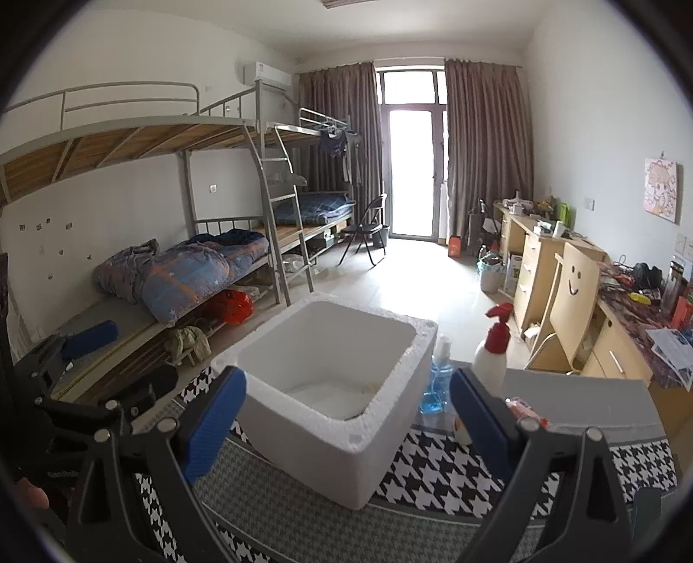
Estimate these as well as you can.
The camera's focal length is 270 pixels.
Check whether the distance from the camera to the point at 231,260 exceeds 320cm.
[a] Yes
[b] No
b
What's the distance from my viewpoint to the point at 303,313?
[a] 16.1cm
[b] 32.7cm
b
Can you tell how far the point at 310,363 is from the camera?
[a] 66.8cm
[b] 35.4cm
b
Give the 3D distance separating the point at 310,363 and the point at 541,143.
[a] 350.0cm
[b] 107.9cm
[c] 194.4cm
a
